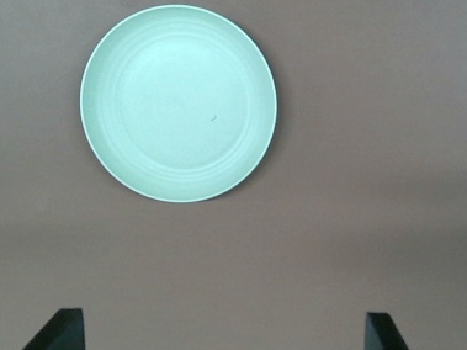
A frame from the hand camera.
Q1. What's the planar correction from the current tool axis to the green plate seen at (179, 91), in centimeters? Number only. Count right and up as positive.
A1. -8.1, 8.0

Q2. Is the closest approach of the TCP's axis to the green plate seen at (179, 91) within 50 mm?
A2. no

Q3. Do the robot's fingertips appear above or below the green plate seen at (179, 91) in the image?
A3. below

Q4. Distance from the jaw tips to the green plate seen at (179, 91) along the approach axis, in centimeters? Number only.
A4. 41.0

